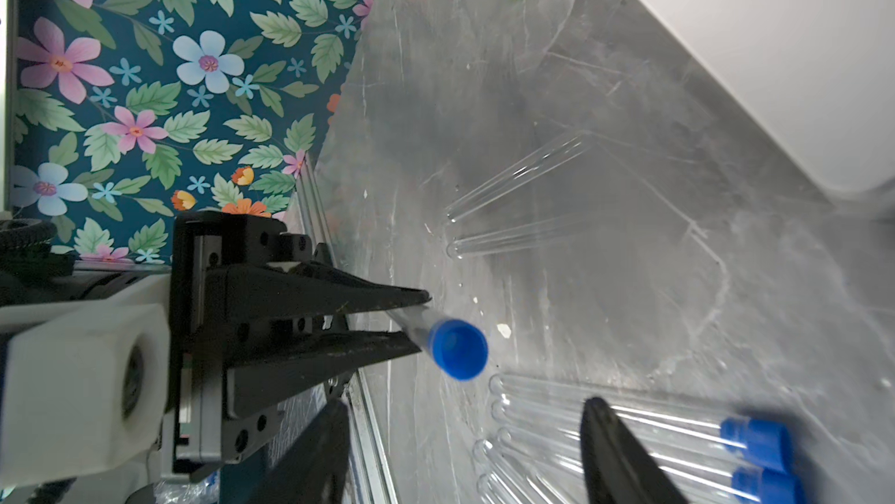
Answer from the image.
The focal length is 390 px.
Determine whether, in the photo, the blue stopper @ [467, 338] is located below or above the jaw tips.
above
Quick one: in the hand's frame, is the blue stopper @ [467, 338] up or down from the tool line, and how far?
32 mm down
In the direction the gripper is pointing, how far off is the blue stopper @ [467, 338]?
around 58 mm
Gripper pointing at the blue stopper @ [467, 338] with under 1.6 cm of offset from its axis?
no
